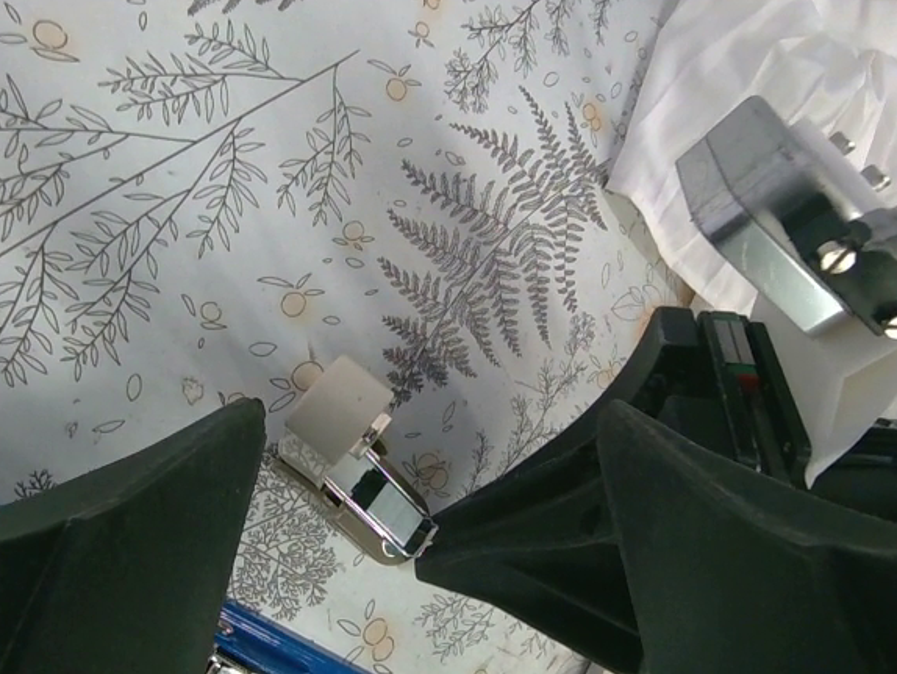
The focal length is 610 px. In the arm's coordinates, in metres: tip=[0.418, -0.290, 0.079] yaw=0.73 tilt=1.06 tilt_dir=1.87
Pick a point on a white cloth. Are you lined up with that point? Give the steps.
White cloth: pixel (833, 41)
Spot straight below the gripper: (386, 406)
Gap right in the picture ≈ 0.263 m
Gap up in the picture ≈ 0.182 m
Picture right, in the arm's axes = (cos(yaw), sin(yaw)) = (cos(0.73), sin(0.73)) = (0.745, 0.667)
Picture up, in the arm's axes = (-sin(yaw), cos(yaw)) = (-0.667, 0.745)
Move = gap right × picture right + gap up × picture up = 0.263 × (0.745, 0.667) + 0.182 × (-0.667, 0.745) = (0.075, 0.311) m
Target = tip + move = (0.418, -0.290) + (0.075, 0.311) = (0.493, 0.021) m
Distance to move = √(0.075² + 0.311²) = 0.320 m
Lined up (within 0.02 m)? 0.320 ≥ 0.02, so no
